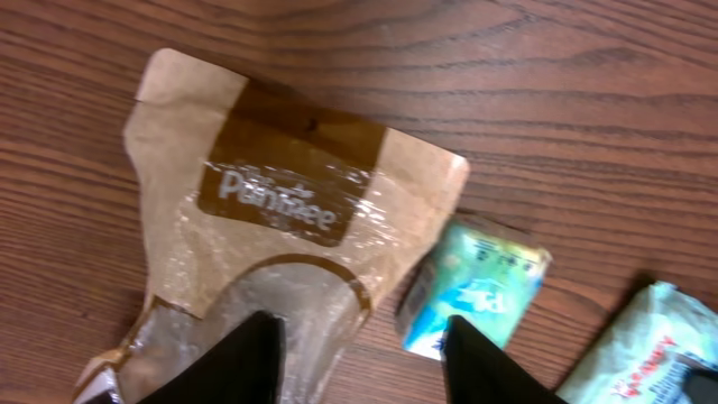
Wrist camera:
**Of the two upright gridlines in a rule-of-thirds overlay, which one, left or right, is more distant from the teal tissue pack seen at (482, 269)?**
Left

**Which side of centre would the teal tissue pack seen at (482, 269) appear on in a copy of this photo wrongly mirrored left-to-right once, right or left?**
Left

